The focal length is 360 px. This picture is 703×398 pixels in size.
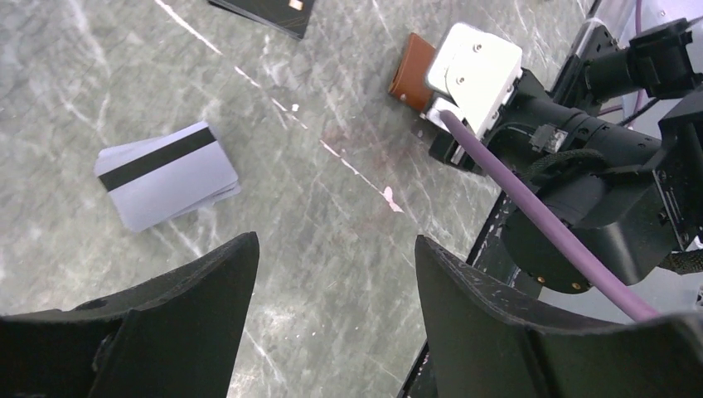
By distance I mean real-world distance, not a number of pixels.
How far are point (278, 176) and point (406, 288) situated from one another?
0.578 ft

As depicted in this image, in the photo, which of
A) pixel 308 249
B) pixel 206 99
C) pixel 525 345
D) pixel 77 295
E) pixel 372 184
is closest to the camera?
pixel 525 345

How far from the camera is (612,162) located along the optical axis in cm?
21.3

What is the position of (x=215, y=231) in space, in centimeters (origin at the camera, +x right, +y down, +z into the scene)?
(-11.2, 2.5, 29.6)

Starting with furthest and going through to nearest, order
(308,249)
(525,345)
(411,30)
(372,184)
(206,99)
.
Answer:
1. (411,30)
2. (372,184)
3. (308,249)
4. (206,99)
5. (525,345)

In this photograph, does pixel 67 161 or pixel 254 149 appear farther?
pixel 254 149

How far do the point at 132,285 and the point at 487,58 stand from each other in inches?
11.47

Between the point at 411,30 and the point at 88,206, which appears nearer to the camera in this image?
the point at 88,206

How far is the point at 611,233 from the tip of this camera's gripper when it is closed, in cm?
12.9

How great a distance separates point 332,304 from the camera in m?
0.34

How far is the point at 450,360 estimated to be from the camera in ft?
0.32

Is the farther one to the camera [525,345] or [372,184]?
[372,184]

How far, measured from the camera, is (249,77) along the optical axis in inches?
12.43

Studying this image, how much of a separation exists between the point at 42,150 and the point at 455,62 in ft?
0.93

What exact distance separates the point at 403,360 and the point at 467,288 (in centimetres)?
31.5

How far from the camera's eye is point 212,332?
0.10 meters

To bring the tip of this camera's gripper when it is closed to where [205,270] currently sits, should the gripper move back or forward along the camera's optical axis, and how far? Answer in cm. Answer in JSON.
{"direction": "back", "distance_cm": 4.9}

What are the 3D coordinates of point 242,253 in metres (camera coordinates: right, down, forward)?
(-0.038, 0.018, 0.126)

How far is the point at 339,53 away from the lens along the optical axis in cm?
35.7

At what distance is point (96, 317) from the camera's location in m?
0.06

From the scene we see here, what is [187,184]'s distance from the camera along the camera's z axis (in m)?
0.28

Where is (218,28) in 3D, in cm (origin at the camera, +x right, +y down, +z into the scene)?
(-11.4, -14.9, 30.6)

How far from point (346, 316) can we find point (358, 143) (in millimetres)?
169

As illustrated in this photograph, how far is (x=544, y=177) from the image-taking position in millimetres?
225

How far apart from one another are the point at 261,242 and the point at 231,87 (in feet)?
0.45

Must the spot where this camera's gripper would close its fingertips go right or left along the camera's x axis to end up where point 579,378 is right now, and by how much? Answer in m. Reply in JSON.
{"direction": "right", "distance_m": 0.038}

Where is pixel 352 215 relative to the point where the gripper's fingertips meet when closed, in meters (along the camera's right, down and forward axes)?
(0.008, -0.003, 0.203)
